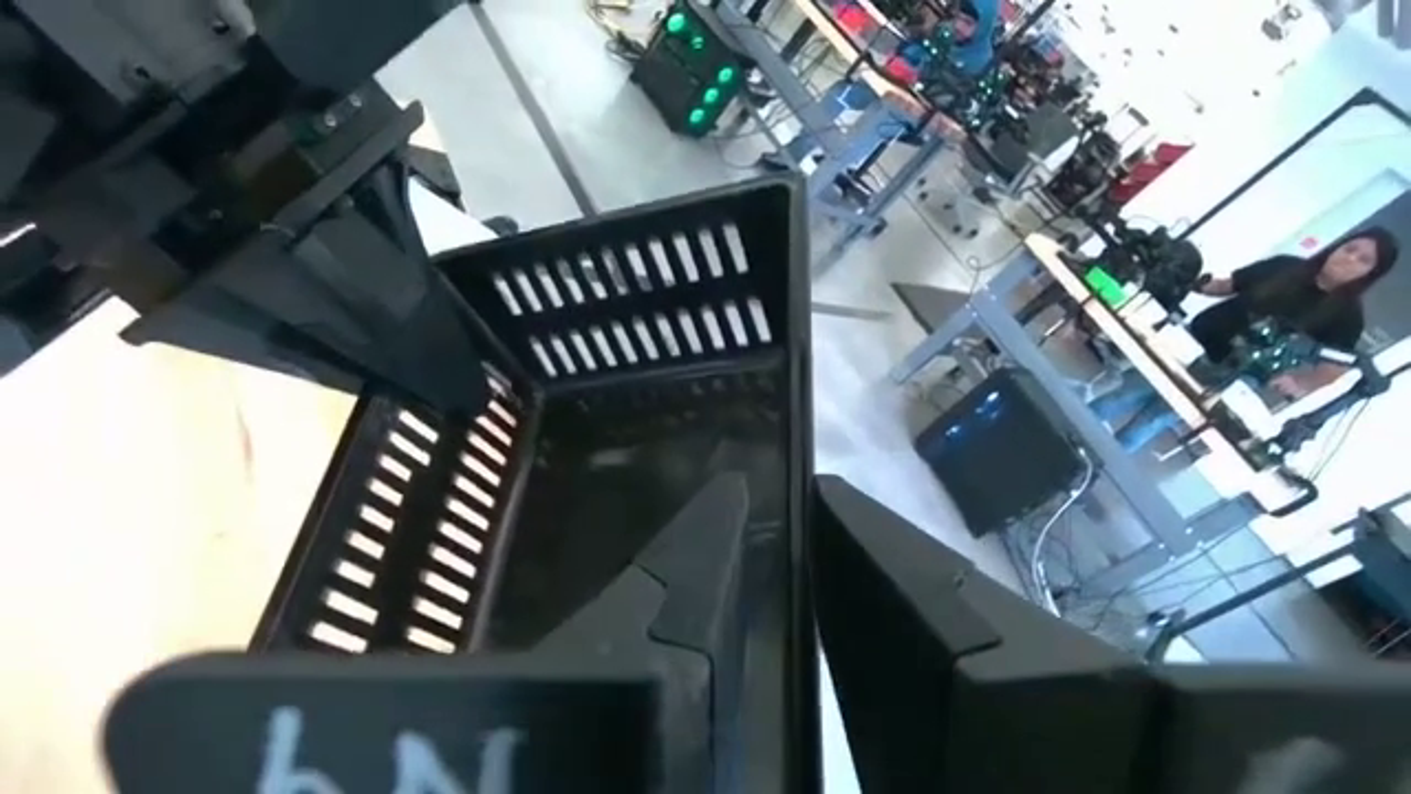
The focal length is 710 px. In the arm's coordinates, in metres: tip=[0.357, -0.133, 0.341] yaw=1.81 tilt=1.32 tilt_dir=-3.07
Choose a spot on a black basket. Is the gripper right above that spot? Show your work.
Black basket: pixel (481, 517)
Where the gripper would land: below the image
Gap right in the image: about -0.026 m
Gap up in the image: about 0.060 m
Image right, in the arm's axes = (cos(yaw), sin(yaw)) = (cos(1.81), sin(1.81)) = (-0.237, 0.972)
Image up, in the arm's axes = (-sin(yaw), cos(yaw)) = (-0.972, -0.237)
Move = gap right * image right + gap up * image up = -0.026 * (-0.237, 0.972) + 0.060 * (-0.972, -0.237) = (-0.052, -0.039) m
Goal = tip + move = (0.357, -0.133) + (-0.052, -0.039) = (0.305, -0.172) m
Length of the move = sqrt((-0.052)^2 + (-0.039)^2) = 0.065 m
Lined up (within 0.02 m)? 0.065 >= 0.02, so no
